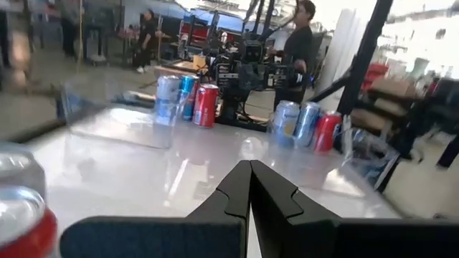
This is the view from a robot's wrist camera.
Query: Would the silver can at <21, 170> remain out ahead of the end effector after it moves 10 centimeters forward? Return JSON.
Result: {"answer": false}
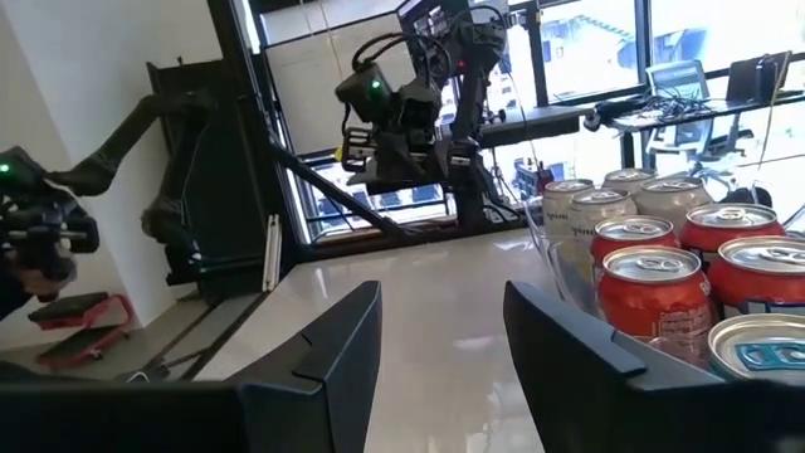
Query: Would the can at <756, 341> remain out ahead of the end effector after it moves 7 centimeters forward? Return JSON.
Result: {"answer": false}
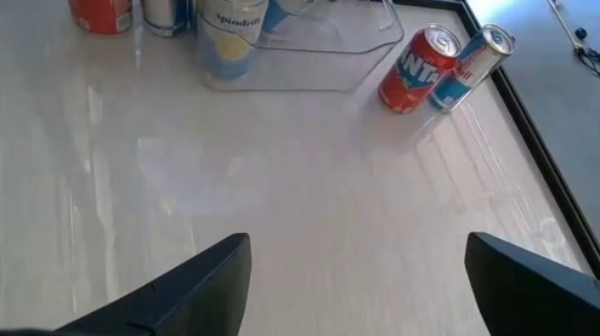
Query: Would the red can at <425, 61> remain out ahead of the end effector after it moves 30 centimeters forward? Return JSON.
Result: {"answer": true}
